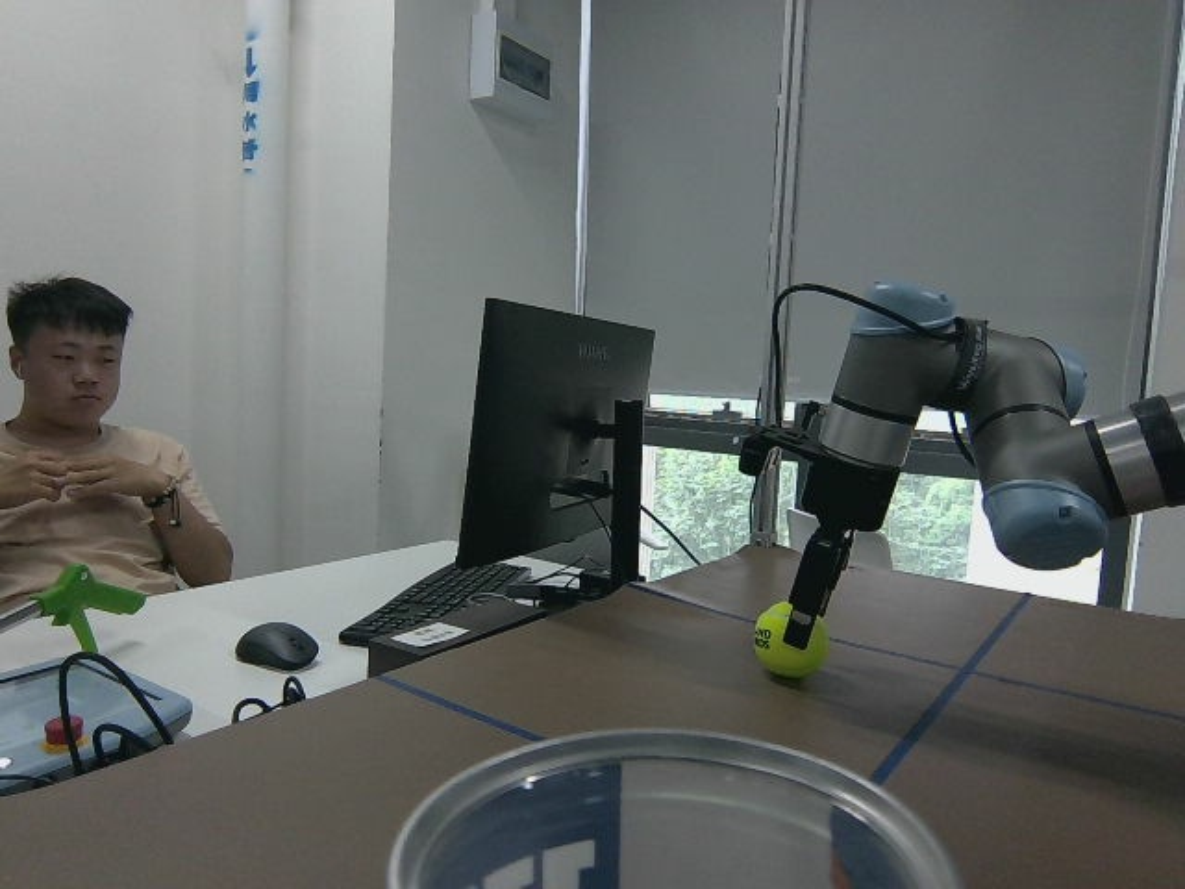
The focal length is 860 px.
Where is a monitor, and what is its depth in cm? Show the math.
Location: (552, 476)
Edge pixels: (549, 544), (574, 314)
Apparent size = sqrt((574 - 549)^2 + (544 - 314)^2) = 231 px
Actual size ≈ 31.1 cm
Depth = focal length * actual size / apparent size = 860 * 31.1 / 231 = 115.8 cm
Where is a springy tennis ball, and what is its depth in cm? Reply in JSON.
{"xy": [787, 662], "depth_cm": 77.4}
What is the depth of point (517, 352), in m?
1.026
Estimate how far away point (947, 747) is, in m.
0.656
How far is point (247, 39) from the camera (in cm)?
238.4
